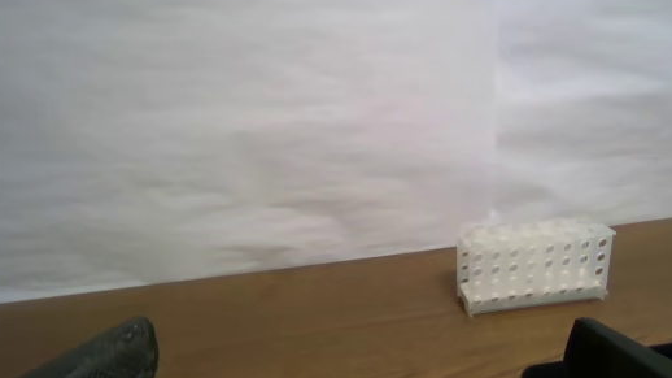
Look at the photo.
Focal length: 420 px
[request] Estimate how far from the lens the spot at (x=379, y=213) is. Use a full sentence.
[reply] The depth at the spot at (x=379, y=213) is 65.3 centimetres.
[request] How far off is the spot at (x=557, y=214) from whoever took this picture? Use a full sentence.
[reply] In camera coordinates, the spot at (x=557, y=214) has a depth of 68.3 centimetres.
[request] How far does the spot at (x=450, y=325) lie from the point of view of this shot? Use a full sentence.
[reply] The depth of the spot at (x=450, y=325) is 49.9 centimetres.
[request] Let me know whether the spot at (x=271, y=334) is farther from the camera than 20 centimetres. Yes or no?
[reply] yes
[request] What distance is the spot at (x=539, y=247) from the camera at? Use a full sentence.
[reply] From where the picture was taken, the spot at (x=539, y=247) is about 49.1 centimetres away.
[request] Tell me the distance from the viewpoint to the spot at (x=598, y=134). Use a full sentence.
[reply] From where the picture was taken, the spot at (x=598, y=134) is about 64.3 centimetres away.
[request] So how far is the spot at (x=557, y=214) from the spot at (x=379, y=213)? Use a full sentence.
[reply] The spot at (x=379, y=213) lies at a distance from the spot at (x=557, y=214) of about 30.4 centimetres.
